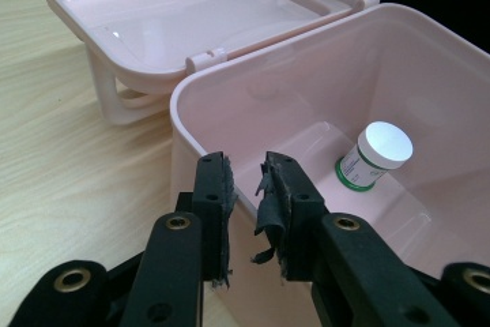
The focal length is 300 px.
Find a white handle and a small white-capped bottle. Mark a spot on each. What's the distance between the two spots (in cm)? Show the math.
White handle: at (125, 108), depth ≈ 23.6 cm
Small white-capped bottle: at (381, 151), depth ≈ 23.2 cm
Offset across the image ≈ 20.6 cm
Depth offset = 23.6 − 23.2 = 0.4 cm
Distance = √(offset across the image² + depth offset²) = √(20.6² + 0.4²) = 20.6 cm
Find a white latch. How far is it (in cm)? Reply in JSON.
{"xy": [203, 60], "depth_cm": 13.9}
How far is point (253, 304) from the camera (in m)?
0.146
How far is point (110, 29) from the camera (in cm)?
21.5
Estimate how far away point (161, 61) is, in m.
0.196
